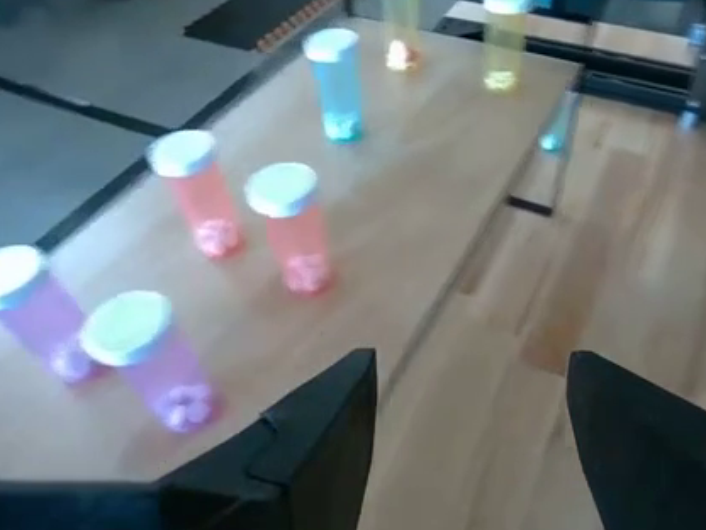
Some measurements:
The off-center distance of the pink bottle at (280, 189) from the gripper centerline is 0.072 m left.
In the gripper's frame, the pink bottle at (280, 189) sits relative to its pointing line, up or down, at 0.015 m up.
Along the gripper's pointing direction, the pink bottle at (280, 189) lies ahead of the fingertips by 0.124 m.
